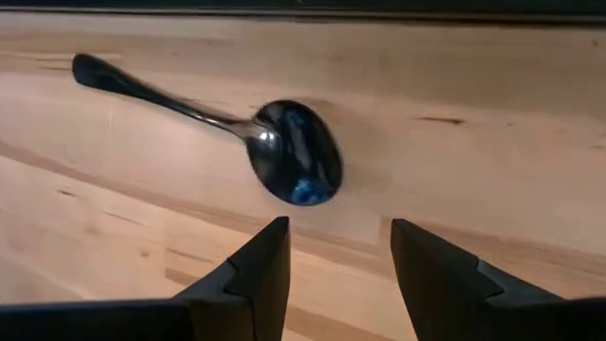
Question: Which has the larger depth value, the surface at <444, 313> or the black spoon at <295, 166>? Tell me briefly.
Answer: the black spoon at <295, 166>

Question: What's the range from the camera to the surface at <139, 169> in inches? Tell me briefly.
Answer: The surface at <139, 169> sits about 7.3 in away.

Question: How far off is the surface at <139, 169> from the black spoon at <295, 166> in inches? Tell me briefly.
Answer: Best guess: 4.2 in.

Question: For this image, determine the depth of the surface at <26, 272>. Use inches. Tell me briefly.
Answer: Roughly 10.5 in from the viewpoint.

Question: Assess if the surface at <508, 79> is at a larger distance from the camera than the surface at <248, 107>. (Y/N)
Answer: N.

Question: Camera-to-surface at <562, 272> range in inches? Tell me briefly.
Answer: Depth: 4.1 in.

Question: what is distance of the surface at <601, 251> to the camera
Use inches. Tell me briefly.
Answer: I'd estimate 3.9 in.

